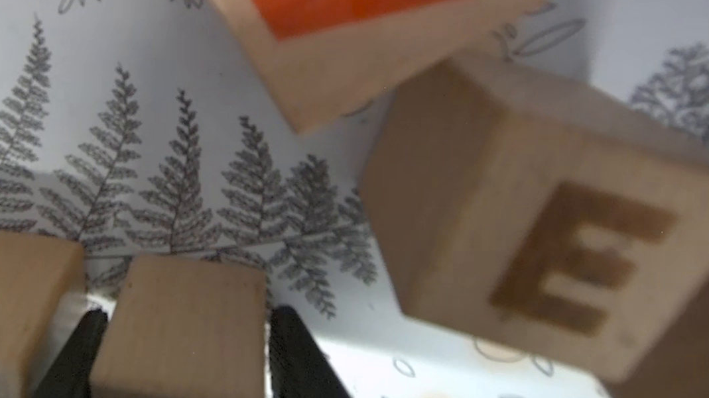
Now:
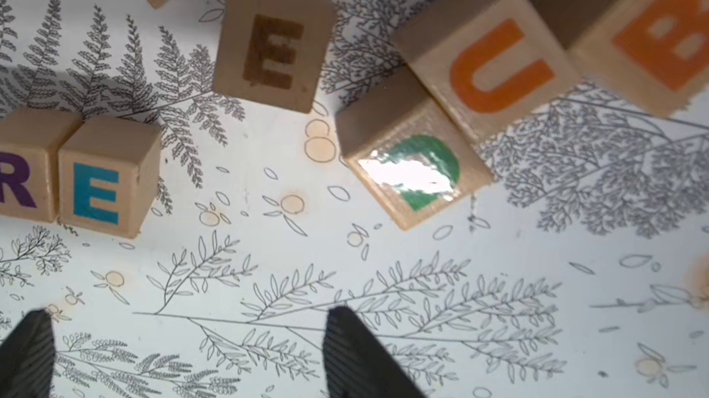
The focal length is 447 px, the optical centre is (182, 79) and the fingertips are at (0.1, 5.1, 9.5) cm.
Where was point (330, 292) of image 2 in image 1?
out of view
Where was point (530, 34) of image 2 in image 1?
out of view
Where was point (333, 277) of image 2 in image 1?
out of view
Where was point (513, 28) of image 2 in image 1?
out of view
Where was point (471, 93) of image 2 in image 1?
out of view
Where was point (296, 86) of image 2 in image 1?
[610, 332]
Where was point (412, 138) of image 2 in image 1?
out of view
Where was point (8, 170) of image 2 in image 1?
out of view
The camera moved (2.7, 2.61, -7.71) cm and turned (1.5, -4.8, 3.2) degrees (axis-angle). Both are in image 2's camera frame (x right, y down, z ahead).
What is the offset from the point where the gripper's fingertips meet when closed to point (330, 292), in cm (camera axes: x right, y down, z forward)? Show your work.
In image 1: out of view, so can't triangulate
Estimated depth: about 18.0 cm
Right of the camera: about 6.0 cm
Down from the camera: about 8.0 cm
Offset = (right, down, depth) - fingertips = (6.0, 8.0, 18.0) - (0.1, 5.1, 9.5) = (5.9, 2.9, 8.5) cm
Between the fingers? no
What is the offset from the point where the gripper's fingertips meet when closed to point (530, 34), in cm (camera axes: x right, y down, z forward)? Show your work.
In image 1: out of view, so can't triangulate
Estimated depth: about 11.0 cm
Right of the camera = (x - centre x) * depth / focal length = (530 - 182) * 11.0 / 447 = 8.6 cm
Down from the camera = (y - centre y) * depth / focal length = (34 - 79) * 11.0 / 447 = -1.1 cm
Offset = (right, down, depth) - fingertips = (8.6, -1.1, 11.0) - (0.1, 5.1, 9.5) = (8.5, -6.2, 1.5) cm
Between the fingers? no
